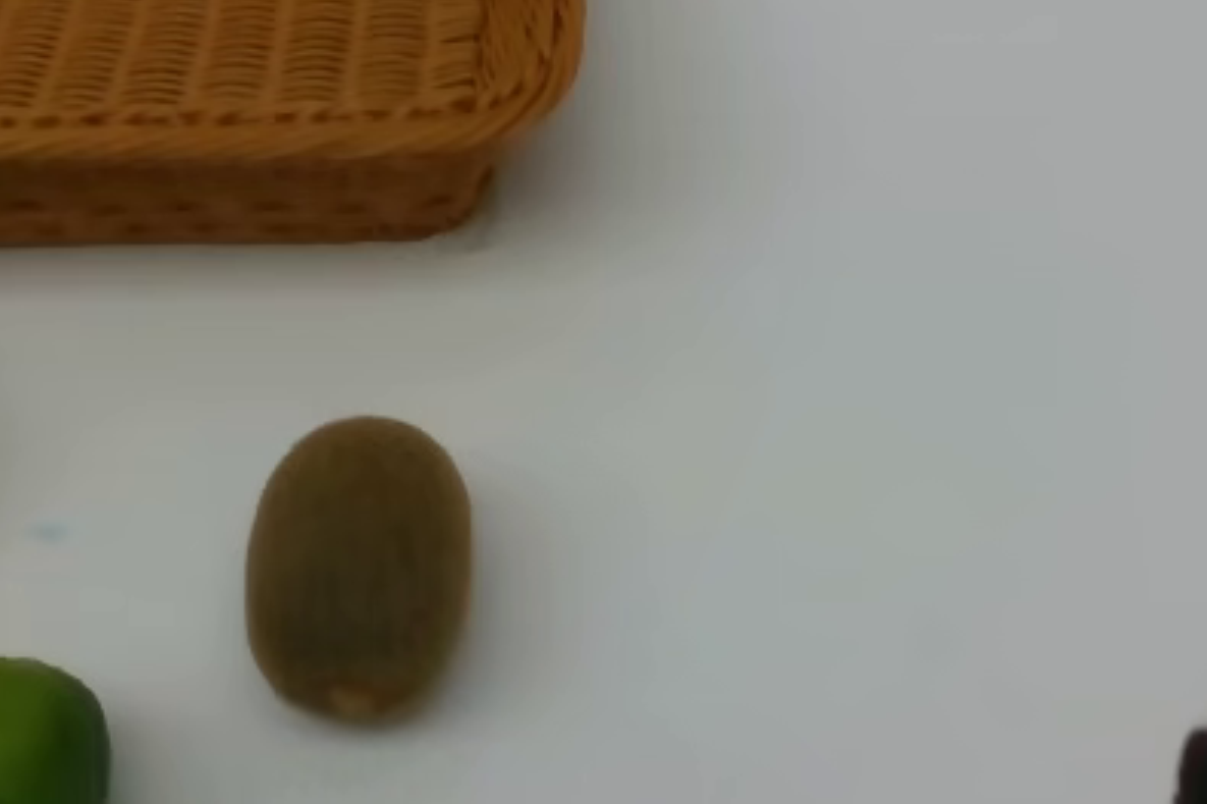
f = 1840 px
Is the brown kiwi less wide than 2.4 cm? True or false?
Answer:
false
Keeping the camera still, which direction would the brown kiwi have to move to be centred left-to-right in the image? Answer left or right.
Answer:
right
